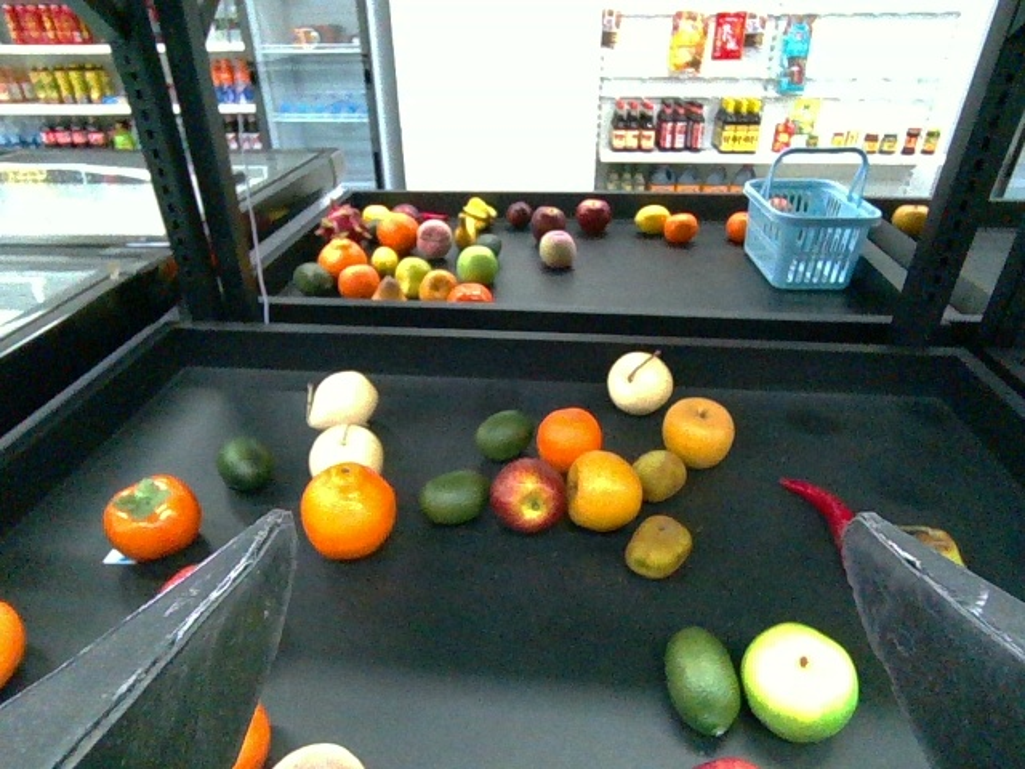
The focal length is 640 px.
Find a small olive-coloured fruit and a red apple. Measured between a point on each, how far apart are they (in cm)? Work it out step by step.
Small olive-coloured fruit: pixel (657, 471), depth: about 72.9 cm
Red apple: pixel (527, 495), depth: about 66.0 cm
Difference across the image: about 15.1 cm
Depth difference = 72.9 - 66.0 = 6.9 cm
Distance = sqrt(difference across the image^2 + depth difference^2) = sqrt(15.1^2 + 6.9^2) = 16.6 cm
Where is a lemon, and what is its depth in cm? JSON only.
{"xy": [651, 220], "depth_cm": 162.1}
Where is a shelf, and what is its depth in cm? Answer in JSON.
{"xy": [482, 675], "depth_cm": 54.9}
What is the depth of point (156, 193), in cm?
89.8
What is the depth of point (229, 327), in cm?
97.2
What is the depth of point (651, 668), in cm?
55.1
